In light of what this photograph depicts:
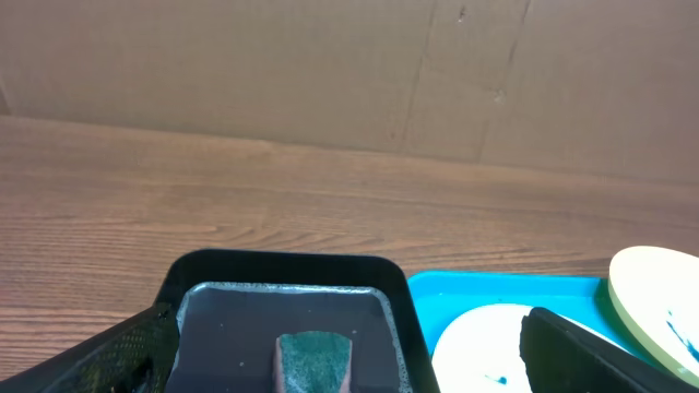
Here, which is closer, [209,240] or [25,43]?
[209,240]

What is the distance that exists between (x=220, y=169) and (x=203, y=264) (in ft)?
0.761

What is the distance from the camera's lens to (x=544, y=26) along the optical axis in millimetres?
540

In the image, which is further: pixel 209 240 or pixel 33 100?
pixel 33 100

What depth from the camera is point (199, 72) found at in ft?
1.783

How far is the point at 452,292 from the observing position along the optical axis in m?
0.336

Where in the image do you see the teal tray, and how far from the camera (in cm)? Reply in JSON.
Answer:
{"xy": [492, 295], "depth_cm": 34.2}

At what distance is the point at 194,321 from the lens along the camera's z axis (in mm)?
265

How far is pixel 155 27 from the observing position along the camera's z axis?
0.509 m

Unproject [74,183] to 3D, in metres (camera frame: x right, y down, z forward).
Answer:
(-0.325, -0.016, 0.413)

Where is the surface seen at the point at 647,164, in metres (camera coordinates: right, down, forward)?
(0.567, -0.064, 0.672)

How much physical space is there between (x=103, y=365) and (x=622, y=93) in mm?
767

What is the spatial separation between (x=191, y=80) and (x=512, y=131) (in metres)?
0.543

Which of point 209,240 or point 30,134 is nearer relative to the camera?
point 209,240

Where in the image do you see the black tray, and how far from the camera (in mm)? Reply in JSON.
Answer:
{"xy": [285, 268], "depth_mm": 299}

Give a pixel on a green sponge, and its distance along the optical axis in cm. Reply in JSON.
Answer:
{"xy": [314, 360], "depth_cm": 22.8}

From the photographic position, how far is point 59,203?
38.0 centimetres

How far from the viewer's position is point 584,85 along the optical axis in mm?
590

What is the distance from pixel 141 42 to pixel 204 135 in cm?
15.8

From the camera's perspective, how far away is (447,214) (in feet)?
1.532
